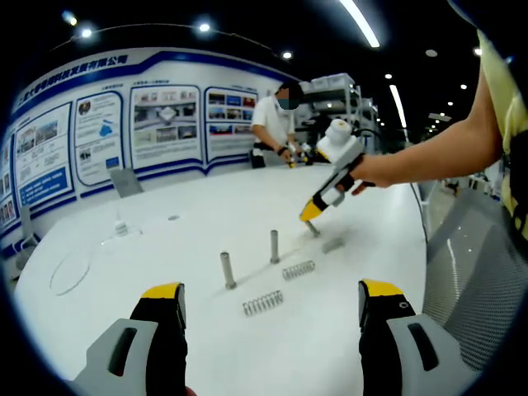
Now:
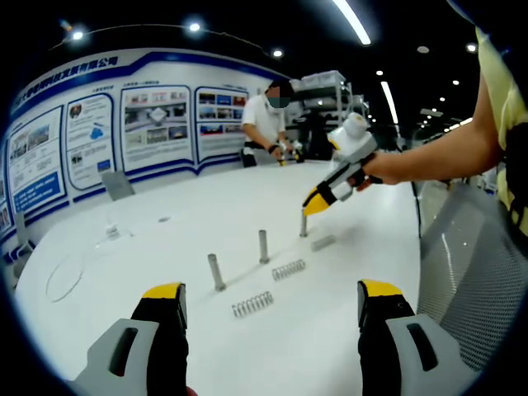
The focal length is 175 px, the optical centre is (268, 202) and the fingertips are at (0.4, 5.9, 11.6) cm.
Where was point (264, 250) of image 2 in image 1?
[275, 250]
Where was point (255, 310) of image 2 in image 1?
[265, 308]
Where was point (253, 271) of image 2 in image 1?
[264, 271]
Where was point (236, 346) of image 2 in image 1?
[245, 344]
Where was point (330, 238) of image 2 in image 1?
[339, 241]
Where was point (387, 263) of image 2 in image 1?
[394, 266]
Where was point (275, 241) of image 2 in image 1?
[286, 241]
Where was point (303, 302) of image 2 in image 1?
[312, 301]
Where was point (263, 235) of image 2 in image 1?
[275, 235]
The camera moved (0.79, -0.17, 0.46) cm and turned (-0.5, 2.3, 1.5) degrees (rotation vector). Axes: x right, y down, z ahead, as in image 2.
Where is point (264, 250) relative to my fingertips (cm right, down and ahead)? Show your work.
Same point in image 1: (275, 250)
Lens distortion: small
With the camera's turn undone = (275, 250) rotated by (0.5, -2.3, -1.5) degrees = (269, 248)
Parallax in x = 269 − 264 = 5 px, too small to triangulate
Depth ≈ 26.7 cm
Right of the camera ≈ -0.7 cm
Down from the camera ≈ 7.5 cm
Offset = (right, down, depth) − fingertips = (-0.7, 7.5, 26.7) − (0.4, 5.9, 11.6) = (-1.1, 1.6, 15.1) cm
Is that point where the fingertips would close? no
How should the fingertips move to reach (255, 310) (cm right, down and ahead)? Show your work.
Same point in image 1: (265, 308)
Lens distortion: too large to triangulate
Depth ≈ 18.4 cm
Right of the camera ≈ -1.6 cm
Down from the camera ≈ 13.1 cm
Offset = (right, down, depth) − fingertips = (-1.6, 13.1, 18.4) − (0.4, 5.9, 11.6) = (-2.0, 7.2, 6.8) cm
Is that point where the fingertips would close? no
